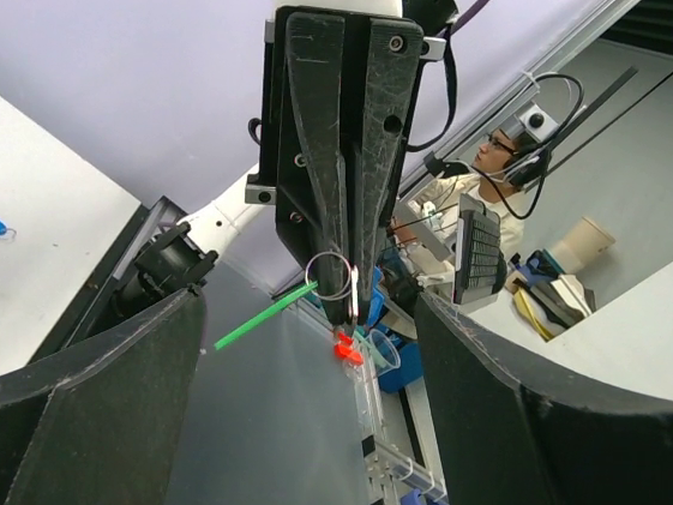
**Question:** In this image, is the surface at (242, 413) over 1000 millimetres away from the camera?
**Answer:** No

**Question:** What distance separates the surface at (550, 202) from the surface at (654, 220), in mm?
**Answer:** About 751 millimetres apart.

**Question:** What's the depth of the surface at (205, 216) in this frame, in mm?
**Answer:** Depth: 542 millimetres.

